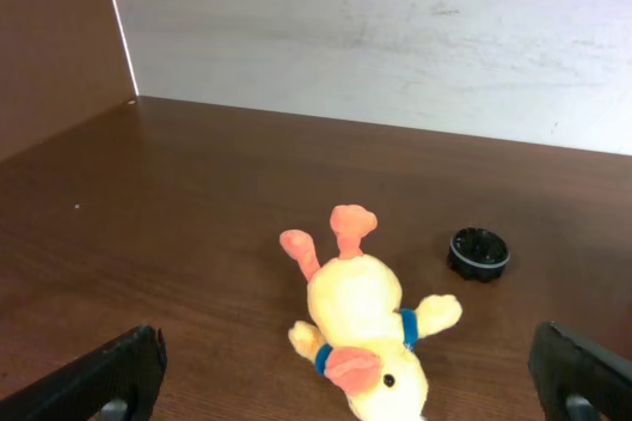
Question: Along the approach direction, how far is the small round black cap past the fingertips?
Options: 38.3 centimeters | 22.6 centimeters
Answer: 22.6 centimeters

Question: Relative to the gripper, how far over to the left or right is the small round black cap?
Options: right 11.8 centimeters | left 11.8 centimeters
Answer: right 11.8 centimeters

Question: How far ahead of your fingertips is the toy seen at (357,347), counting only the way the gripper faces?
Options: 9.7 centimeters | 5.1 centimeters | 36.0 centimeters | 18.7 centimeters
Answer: 9.7 centimeters

